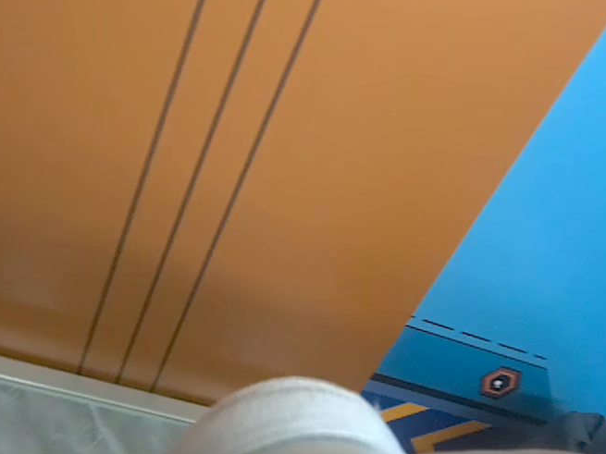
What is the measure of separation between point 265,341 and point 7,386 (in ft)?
0.756

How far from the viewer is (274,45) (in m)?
0.441

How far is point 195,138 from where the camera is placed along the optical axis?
473 mm

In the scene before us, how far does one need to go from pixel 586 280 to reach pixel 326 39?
33.9cm

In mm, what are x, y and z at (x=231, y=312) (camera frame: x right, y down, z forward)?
(-67, 73, 573)

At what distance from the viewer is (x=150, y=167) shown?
0.484 meters

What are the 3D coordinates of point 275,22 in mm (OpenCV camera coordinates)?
(-20, -132, 431)

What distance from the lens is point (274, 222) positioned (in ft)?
1.714

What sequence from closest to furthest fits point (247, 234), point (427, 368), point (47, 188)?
1. point (47, 188)
2. point (247, 234)
3. point (427, 368)

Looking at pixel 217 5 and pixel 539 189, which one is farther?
pixel 539 189

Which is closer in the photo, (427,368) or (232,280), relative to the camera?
(232,280)

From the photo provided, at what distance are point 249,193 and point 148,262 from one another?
10.8 centimetres

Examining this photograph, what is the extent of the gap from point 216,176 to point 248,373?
0.214m

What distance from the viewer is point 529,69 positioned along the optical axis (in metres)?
0.470

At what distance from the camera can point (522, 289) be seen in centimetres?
59.4

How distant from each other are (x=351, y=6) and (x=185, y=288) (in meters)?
0.267

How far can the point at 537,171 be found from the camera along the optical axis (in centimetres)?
52.3

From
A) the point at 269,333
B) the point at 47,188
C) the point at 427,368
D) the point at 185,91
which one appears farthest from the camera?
the point at 427,368

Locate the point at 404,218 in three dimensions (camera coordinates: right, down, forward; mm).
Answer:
(85, -7, 534)

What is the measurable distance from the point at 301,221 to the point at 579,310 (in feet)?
0.973

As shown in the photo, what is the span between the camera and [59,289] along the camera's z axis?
0.541 m

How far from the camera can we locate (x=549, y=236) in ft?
1.843

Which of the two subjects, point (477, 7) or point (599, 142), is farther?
point (599, 142)
